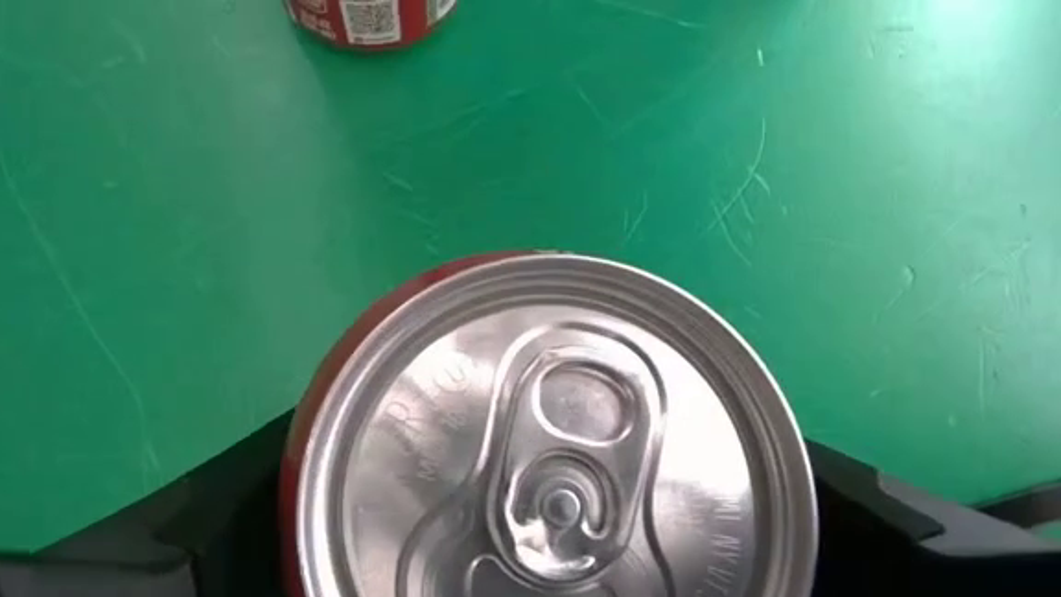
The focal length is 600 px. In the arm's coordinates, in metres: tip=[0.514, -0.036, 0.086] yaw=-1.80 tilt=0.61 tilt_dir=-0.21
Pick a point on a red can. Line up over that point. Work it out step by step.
Red can: at (549, 481)
Going straight down, the gripper lands at: (525, 429)
Gap right in the image ≈ -0.001 m
Gap up in the image ≈ -0.009 m
Image right, in the arm's axes = (cos(yaw), sin(yaw)) = (cos(-1.80), sin(-1.80)) = (-0.227, -0.974)
Image up, in the arm's axes = (-sin(yaw), cos(yaw)) = (0.974, -0.227)
Move = gap right × image right + gap up × image up = -0.001 × (-0.227, -0.974) + (-0.009) × (0.974, -0.227) = (-0.009, 0.003) m
Target = tip + move = (0.514, -0.036) + (-0.009, 0.003) = (0.505, -0.033) m
Distance to move = √((-0.009)² + 0.003²) = 0.009 m
Already lined up (within 0.02 m)? 0.009 < 0.02, so yes
